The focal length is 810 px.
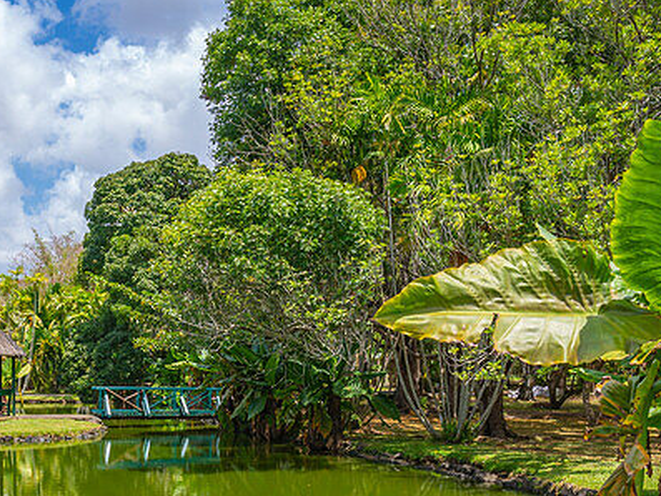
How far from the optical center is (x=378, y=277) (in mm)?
13466

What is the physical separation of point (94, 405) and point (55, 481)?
1372cm

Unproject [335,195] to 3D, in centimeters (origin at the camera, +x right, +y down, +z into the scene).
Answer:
(1, -77, 1363)

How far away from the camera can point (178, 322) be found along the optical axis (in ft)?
49.1

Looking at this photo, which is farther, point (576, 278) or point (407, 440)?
point (407, 440)

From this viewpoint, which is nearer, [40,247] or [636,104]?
[636,104]

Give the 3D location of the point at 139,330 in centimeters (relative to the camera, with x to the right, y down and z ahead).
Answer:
(-558, 242, 2282)

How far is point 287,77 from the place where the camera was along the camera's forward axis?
19188 mm

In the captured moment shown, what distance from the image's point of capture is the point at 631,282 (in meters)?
3.49

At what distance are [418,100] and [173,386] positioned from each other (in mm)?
10489

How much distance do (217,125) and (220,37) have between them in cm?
220

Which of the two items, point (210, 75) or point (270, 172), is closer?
point (270, 172)

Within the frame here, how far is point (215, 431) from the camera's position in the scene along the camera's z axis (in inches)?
798

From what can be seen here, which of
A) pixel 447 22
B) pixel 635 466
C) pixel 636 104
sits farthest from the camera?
pixel 447 22

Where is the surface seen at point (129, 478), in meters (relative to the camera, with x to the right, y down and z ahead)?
(-3.09, 3.52, 11.68)

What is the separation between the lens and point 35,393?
29.2m

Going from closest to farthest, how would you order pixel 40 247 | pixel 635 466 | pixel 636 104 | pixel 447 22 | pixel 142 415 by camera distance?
pixel 635 466
pixel 636 104
pixel 447 22
pixel 142 415
pixel 40 247

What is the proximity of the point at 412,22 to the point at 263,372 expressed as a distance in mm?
7172

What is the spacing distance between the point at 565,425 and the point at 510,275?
14.1 metres

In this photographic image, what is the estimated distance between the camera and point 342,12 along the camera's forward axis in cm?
2034

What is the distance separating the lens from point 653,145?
10.7 feet

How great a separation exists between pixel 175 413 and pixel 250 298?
8.43 m

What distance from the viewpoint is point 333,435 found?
49.2 feet
